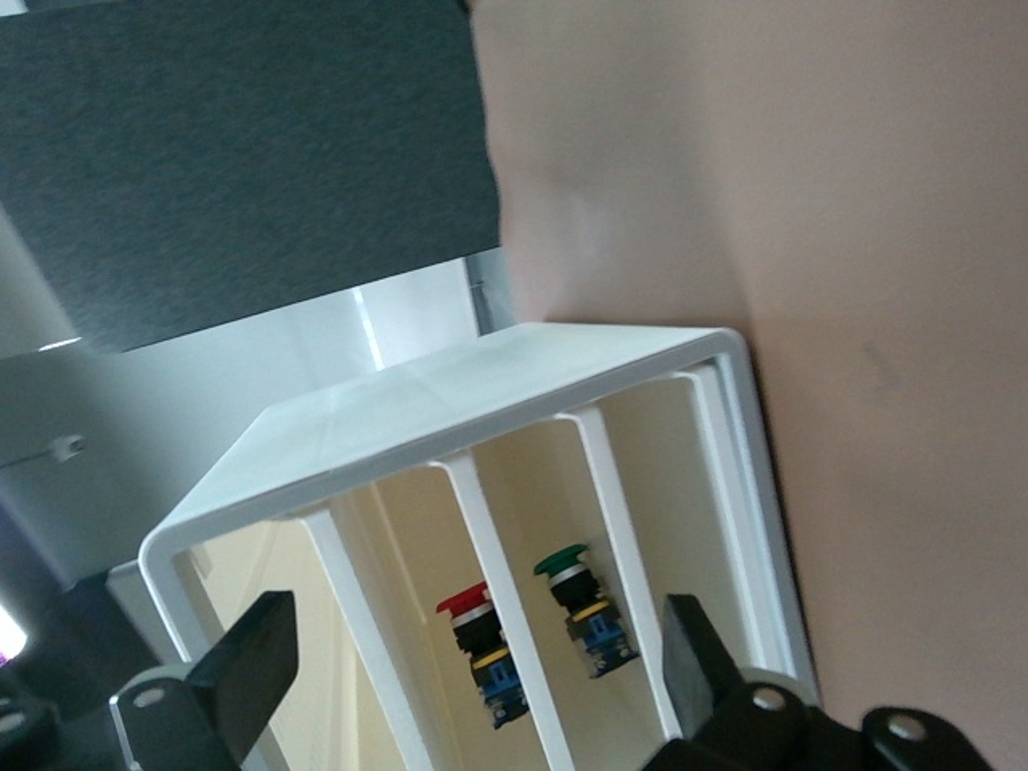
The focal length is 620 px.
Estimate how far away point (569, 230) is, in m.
0.505
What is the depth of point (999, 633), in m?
0.225
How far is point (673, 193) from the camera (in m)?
0.341
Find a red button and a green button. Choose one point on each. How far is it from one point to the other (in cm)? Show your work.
Red button: pixel (479, 632), depth ≈ 37.1 cm
Green button: pixel (579, 607), depth ≈ 39.0 cm
Difference across the image ≈ 6.2 cm
Depth difference = 39.0 - 37.1 = 1.9 cm
Total distance = √(difference across the image² + depth difference²) = √(6.2² + 1.9²) = 6.5 cm
